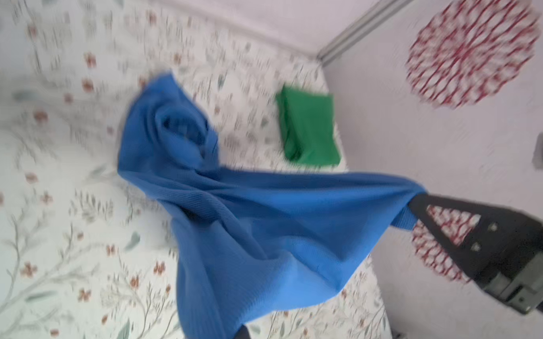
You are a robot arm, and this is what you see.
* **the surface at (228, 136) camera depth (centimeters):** 48.3
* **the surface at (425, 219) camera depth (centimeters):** 28.7
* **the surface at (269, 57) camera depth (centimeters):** 63.2
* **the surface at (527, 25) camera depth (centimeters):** 58.2
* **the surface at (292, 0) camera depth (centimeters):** 63.4
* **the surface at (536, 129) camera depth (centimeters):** 57.2
